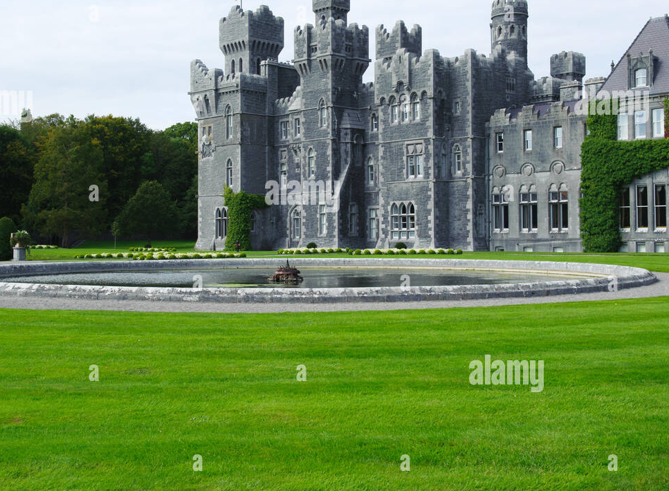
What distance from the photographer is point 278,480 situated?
648 cm

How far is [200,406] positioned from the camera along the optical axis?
28.0 ft

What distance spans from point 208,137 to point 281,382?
58729 mm

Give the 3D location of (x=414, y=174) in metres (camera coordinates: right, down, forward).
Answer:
(5.68, -5.08, 56.33)

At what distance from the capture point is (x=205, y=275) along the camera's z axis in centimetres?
2918

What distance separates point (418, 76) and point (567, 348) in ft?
150

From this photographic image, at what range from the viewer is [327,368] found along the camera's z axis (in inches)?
412

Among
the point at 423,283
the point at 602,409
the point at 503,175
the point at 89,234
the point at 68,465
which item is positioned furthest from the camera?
the point at 89,234

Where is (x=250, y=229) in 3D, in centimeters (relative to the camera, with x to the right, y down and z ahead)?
(-667, -130, 6230)

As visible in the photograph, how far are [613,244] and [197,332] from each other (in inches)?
1562

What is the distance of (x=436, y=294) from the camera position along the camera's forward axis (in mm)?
18632

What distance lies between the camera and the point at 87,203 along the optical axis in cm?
7402

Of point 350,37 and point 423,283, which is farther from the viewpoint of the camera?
point 350,37

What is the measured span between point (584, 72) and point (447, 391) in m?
57.6

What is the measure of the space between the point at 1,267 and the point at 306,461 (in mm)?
26289

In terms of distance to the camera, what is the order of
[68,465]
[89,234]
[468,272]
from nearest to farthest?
[68,465] → [468,272] → [89,234]

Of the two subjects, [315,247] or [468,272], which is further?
[315,247]

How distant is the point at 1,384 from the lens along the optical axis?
31.1 ft

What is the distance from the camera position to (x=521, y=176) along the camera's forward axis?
53.7 m

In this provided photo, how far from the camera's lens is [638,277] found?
23001 mm

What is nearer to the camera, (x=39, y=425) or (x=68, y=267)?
(x=39, y=425)

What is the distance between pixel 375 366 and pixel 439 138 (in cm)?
4625

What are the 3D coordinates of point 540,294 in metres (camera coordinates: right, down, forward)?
(5.07, 1.21, 19.57)
